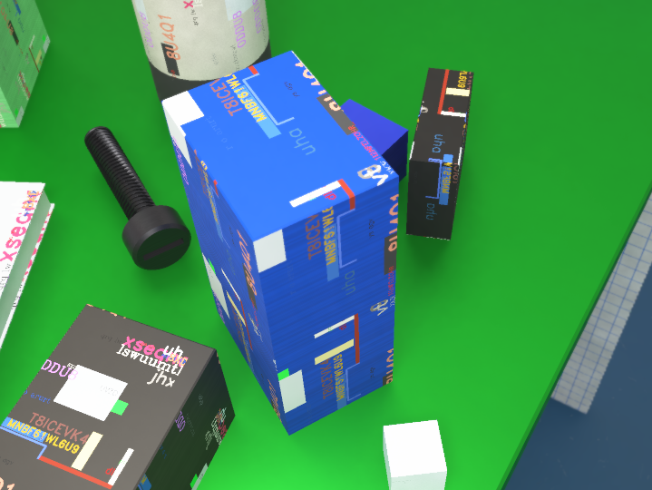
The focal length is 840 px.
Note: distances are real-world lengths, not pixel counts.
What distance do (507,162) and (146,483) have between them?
323mm

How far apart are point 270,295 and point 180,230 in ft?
0.561

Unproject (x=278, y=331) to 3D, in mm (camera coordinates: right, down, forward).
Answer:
(-21, 38, 370)

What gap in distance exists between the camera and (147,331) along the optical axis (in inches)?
16.08

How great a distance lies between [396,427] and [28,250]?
26.2cm

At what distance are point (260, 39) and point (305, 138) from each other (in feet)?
0.816

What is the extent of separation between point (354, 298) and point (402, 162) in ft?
0.605

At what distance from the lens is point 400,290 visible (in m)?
0.503

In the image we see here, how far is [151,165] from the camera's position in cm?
57.8

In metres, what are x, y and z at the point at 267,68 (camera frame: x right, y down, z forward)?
(-0.026, -0.079, 0.377)

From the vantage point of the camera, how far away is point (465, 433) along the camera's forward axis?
17.47 inches

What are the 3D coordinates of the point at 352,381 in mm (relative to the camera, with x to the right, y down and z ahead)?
(14, 72, 440)

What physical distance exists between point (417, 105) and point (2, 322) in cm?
31.5

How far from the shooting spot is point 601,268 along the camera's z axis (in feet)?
1.661

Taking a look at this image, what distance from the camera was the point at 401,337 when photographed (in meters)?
0.483

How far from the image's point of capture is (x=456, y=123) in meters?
0.491

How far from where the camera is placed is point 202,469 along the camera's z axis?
0.431 m

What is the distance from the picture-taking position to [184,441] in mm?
397
